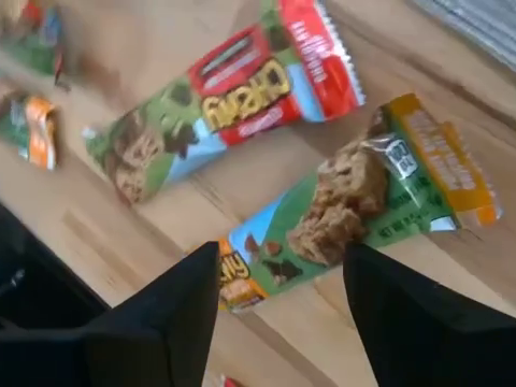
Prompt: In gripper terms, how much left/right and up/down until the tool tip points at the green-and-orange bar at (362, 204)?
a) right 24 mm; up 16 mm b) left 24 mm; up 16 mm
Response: a

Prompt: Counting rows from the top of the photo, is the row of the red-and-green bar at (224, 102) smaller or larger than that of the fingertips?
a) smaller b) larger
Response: a

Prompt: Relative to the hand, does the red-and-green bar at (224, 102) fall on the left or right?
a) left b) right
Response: a

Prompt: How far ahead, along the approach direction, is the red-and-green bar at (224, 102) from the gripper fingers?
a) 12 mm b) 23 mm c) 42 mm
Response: b

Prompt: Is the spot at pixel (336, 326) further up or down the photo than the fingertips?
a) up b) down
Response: b

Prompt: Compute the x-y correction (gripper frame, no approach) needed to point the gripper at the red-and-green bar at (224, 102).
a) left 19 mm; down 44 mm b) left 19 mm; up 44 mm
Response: b

